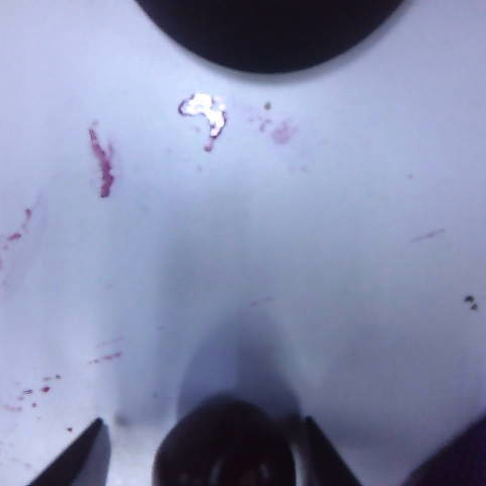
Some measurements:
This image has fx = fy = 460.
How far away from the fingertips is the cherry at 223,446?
0.3 in

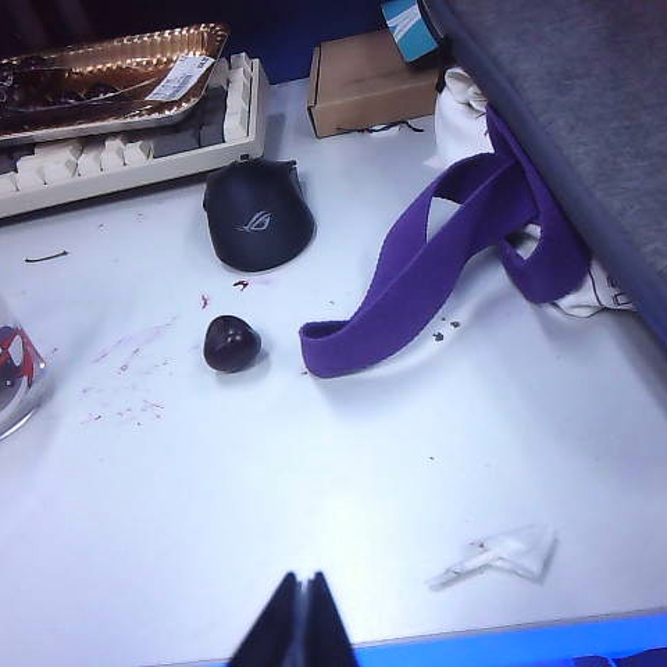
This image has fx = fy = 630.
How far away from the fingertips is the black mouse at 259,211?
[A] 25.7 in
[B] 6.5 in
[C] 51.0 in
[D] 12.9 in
[D] 12.9 in

